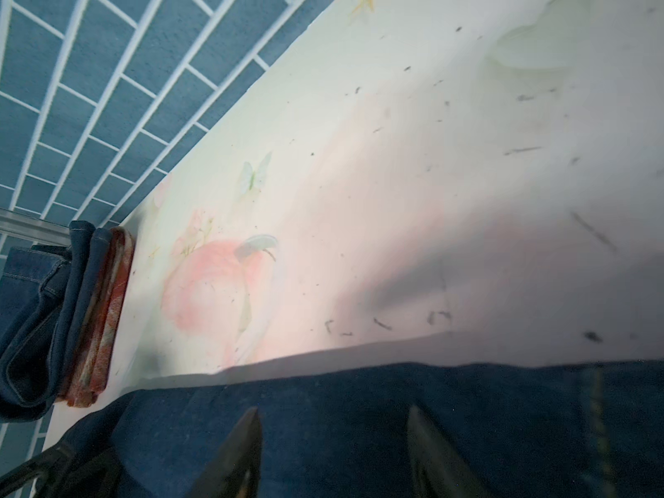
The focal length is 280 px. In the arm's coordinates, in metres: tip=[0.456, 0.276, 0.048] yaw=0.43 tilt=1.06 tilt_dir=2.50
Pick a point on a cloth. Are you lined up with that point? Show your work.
Cloth: at (85, 384)
Going straight down, the gripper lands at: (366, 416)
Error right in the image ≈ -0.379 m
Error up in the image ≈ 0.015 m
Image right, in the arm's axes = (cos(yaw), sin(yaw)) = (cos(0.43), sin(0.43)) = (0.909, 0.417)
Image up, in the arm's axes = (-sin(yaw), cos(yaw)) = (-0.417, 0.909)
Move = error right × image right + error up × image up = -0.379 × (0.909, 0.417) + 0.015 × (-0.417, 0.909) = (-0.351, -0.144) m
New position = tip + move = (0.456, 0.276) + (-0.351, -0.144) = (0.105, 0.132) m
Length of the move = √((-0.351)² + (-0.144)²) = 0.379 m
Lined up (within 0.02 m)? 0.379 ≥ 0.02, so no
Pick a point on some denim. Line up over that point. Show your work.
Denim: at (43, 291)
Going straight down, the gripper lands at: (366, 416)
Error right in the image ≈ -0.421 m
Error up in the image ≈ 0.115 m
Image right, in the arm's axes = (cos(yaw), sin(yaw)) = (cos(0.43), sin(0.43)) = (0.909, 0.417)
Image up, in the arm's axes = (-sin(yaw), cos(yaw)) = (-0.417, 0.909)
Move = error right × image right + error up × image up = -0.421 × (0.909, 0.417) + 0.115 × (-0.417, 0.909) = (-0.431, -0.071) m
New position = tip + move = (0.456, 0.276) + (-0.431, -0.071) = (0.025, 0.205) m
Length of the move = √((-0.431)² + (-0.071)²) = 0.437 m
Lined up already (within 0.02 m)? 0.437 ≥ 0.02, so no
